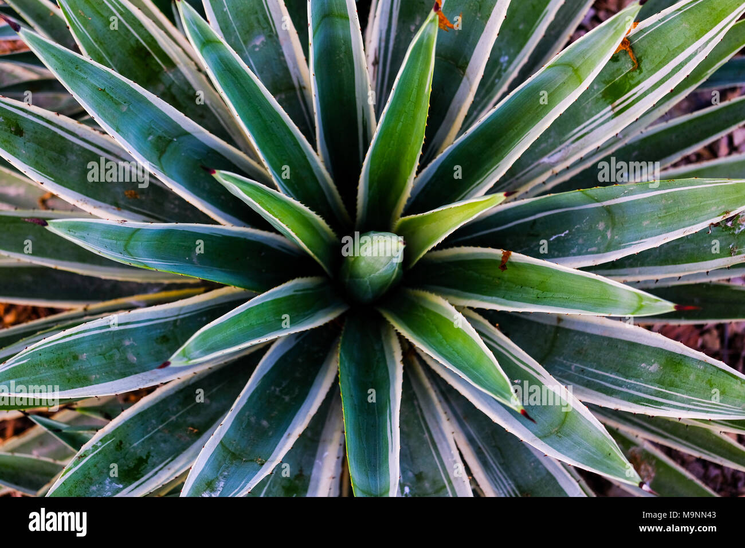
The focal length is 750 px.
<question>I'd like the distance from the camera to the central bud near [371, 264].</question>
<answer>68.8 centimetres</answer>
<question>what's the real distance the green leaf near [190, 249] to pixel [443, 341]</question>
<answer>25.2 centimetres</answer>
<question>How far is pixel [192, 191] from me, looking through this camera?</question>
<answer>74.5 centimetres</answer>
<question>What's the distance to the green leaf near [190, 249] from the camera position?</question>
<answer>70.5 centimetres</answer>
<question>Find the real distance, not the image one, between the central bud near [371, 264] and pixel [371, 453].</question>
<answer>17.2 centimetres</answer>
